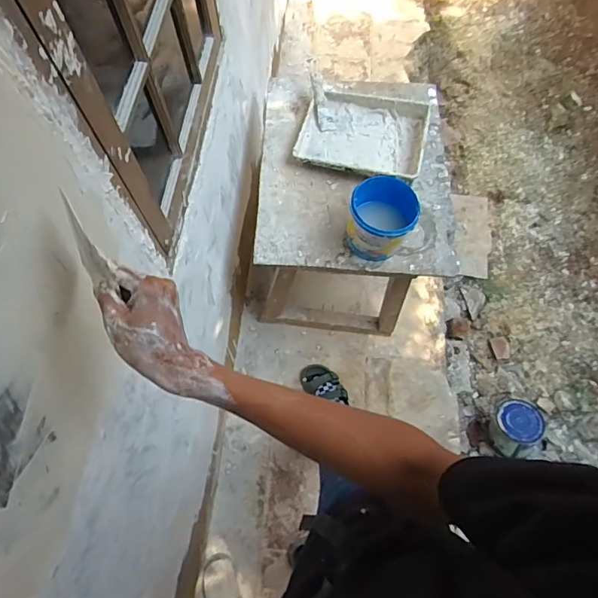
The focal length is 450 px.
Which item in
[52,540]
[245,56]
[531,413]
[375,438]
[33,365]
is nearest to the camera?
[375,438]

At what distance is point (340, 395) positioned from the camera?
5.005 ft

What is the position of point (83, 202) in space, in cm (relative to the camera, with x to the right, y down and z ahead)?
(-25.9, -11.9, 53.1)

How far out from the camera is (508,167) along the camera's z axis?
2211 mm

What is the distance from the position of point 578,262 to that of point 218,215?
5.442 ft

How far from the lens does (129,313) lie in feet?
1.328

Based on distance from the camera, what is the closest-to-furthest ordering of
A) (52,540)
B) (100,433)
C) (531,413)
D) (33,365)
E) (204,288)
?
1. (33,365)
2. (52,540)
3. (100,433)
4. (204,288)
5. (531,413)

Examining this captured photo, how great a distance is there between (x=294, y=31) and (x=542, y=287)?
1789mm

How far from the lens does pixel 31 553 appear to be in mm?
510

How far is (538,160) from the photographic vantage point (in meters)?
2.230

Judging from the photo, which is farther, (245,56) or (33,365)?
(245,56)

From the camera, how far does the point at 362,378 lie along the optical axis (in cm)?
160.8

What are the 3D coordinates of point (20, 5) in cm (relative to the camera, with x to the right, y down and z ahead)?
(-25.7, -27.2, 39.2)

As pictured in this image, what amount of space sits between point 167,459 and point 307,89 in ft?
3.760

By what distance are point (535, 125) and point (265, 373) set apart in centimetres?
194.4

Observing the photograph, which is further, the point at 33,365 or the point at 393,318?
the point at 393,318

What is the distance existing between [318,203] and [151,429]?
725 mm

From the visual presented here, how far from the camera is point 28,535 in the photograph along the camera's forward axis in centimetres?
50.1

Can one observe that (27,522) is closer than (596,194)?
Yes

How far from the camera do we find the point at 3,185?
391mm

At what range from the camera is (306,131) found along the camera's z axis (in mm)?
1302

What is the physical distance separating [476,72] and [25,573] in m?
2.823

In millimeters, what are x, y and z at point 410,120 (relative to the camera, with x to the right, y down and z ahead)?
(342, -555, 1351)
